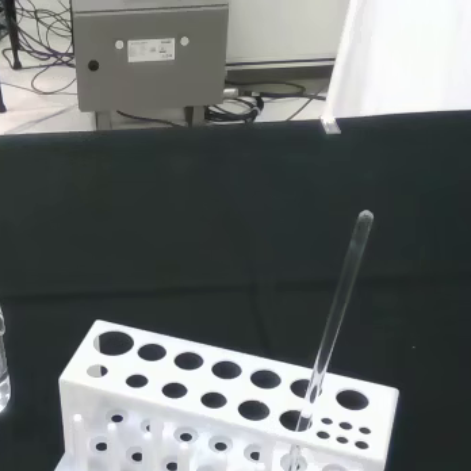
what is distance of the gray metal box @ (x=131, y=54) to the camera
about 2.350 metres
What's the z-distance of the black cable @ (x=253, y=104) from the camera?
about 2.727 metres
